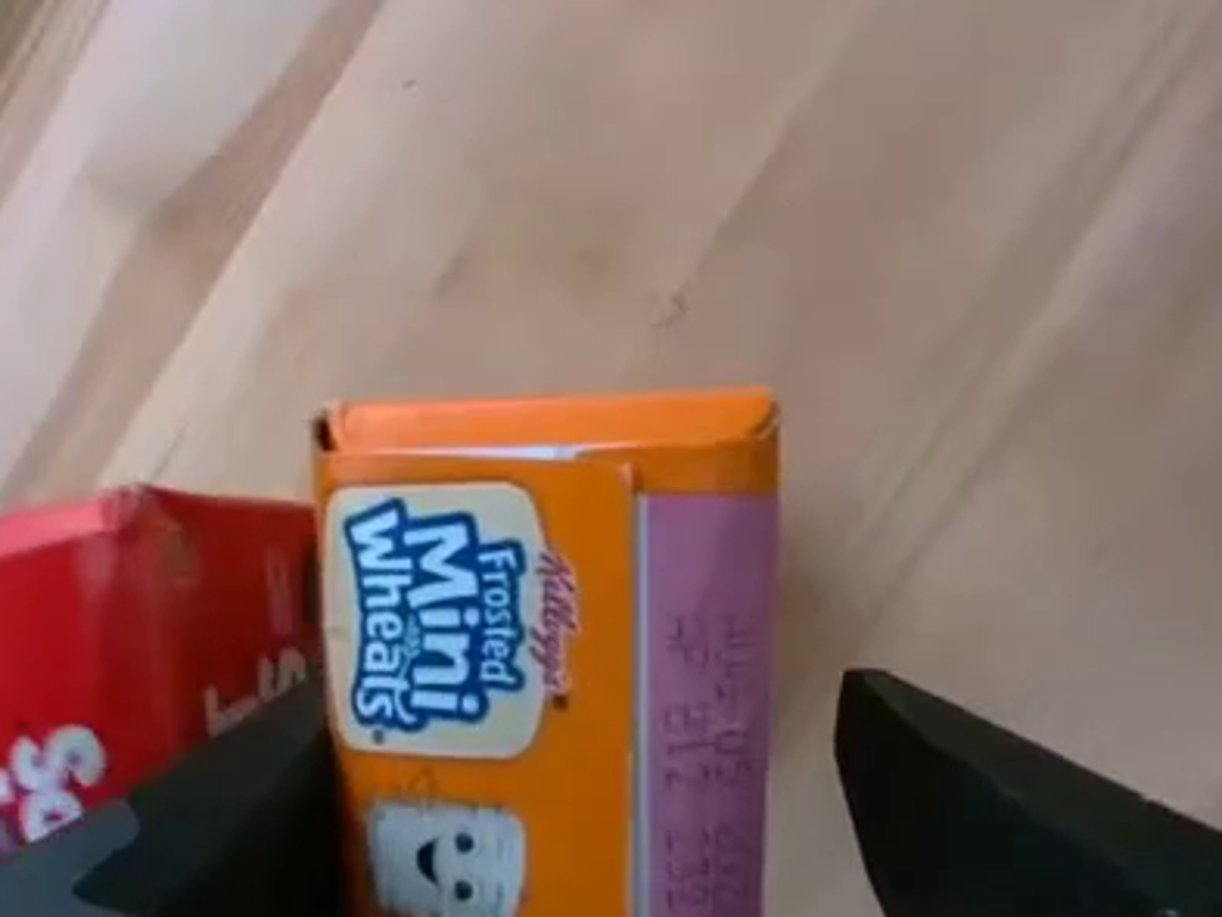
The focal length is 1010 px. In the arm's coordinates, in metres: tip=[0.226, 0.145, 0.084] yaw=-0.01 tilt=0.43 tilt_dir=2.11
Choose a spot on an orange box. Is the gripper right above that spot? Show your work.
Orange box: pixel (548, 548)
Where the gripper would land: (616, 718)
Error right in the picture ≈ 0.001 m
Error up in the picture ≈ 0.018 m
Picture right, in the arm's axes = (cos(yaw), sin(yaw)) = (cos(-0.01), sin(-0.01)) = (1.000, -0.010)
Picture up, in the arm's axes = (-sin(yaw), cos(yaw)) = (0.010, 1.000)
Move = error right × picture right + error up × picture up = 0.001 × (1.000, -0.010) + 0.018 × (0.010, 1.000) = (0.001, 0.018) m
Goal = tip + move = (0.226, 0.145) + (0.001, 0.018) = (0.227, 0.163) m
Distance to move = √(0.001² + 0.018²) = 0.018 m
Lined up (within 0.02 m)? 0.018 < 0.02, so yes
